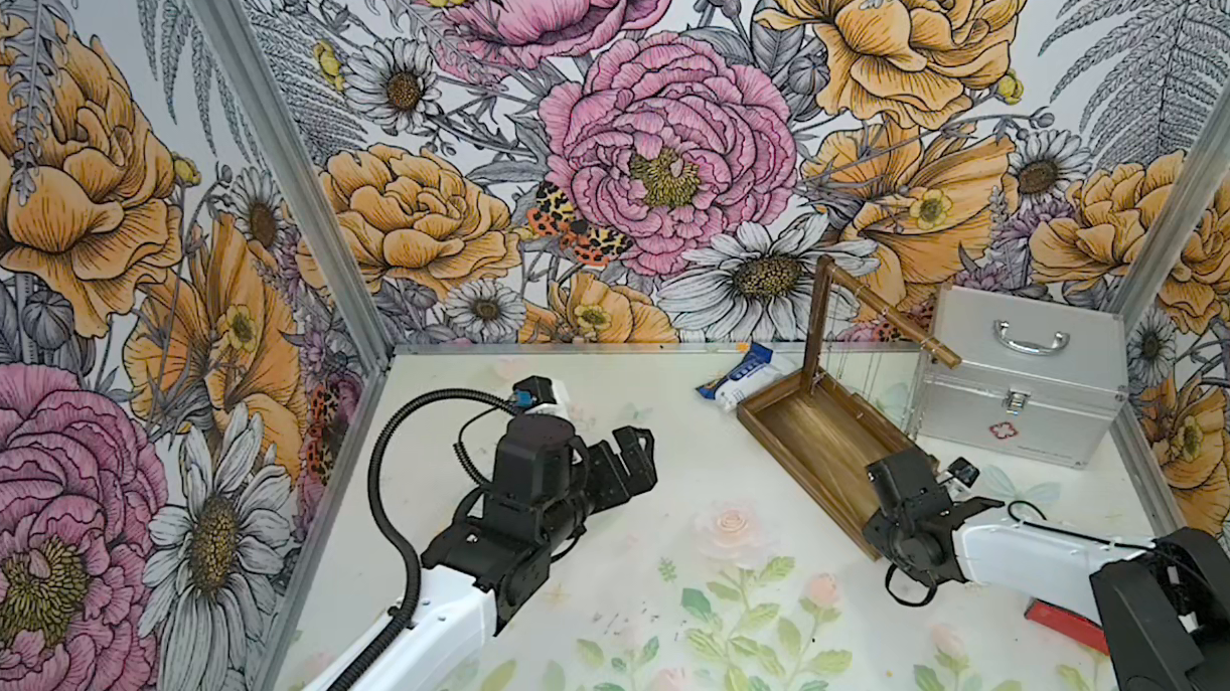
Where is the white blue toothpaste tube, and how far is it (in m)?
(745, 376), 1.158 m
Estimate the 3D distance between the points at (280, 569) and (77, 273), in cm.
46.9
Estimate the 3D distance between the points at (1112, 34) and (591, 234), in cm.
70.7
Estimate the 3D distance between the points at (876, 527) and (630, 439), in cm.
32.7
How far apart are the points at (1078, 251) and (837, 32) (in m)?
0.51
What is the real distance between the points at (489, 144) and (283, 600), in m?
0.66
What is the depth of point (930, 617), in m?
0.94
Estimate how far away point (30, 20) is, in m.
0.63
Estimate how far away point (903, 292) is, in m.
1.21
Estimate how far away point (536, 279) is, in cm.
118.0
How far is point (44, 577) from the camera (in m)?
0.65
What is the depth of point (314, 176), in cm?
103.2
